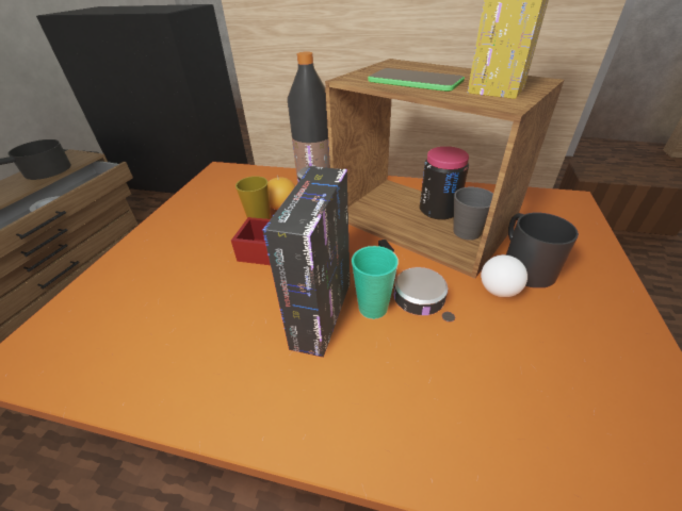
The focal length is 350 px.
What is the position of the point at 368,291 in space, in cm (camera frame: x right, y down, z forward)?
(4.0, 5.2, 52.0)

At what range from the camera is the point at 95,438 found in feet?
3.483

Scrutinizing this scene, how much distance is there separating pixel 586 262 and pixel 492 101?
36.5 centimetres

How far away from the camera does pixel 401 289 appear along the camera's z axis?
568 mm

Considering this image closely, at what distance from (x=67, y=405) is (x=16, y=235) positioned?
1039mm

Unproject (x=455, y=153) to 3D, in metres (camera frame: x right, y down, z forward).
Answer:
(0.227, -0.202, 0.703)

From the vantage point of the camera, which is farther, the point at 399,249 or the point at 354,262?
the point at 399,249

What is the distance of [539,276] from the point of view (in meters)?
0.590

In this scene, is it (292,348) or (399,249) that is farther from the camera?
(399,249)

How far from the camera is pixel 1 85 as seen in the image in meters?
2.037

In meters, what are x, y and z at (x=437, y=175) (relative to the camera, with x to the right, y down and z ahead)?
(0.189, -0.158, 0.694)

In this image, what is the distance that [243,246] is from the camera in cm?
65.9

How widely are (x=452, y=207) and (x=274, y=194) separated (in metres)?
0.381

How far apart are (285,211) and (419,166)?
870 millimetres

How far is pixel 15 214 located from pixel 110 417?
1.334m

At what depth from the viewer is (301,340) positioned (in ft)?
1.645

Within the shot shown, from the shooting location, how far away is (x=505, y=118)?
46.2cm

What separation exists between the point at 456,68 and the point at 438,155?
0.510ft

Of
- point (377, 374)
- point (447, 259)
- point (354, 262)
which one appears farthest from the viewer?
point (447, 259)

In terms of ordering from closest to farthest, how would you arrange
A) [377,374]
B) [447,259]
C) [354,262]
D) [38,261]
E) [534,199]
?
1. [377,374]
2. [354,262]
3. [447,259]
4. [534,199]
5. [38,261]

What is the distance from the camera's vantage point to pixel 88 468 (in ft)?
3.269

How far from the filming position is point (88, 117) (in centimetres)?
198.6
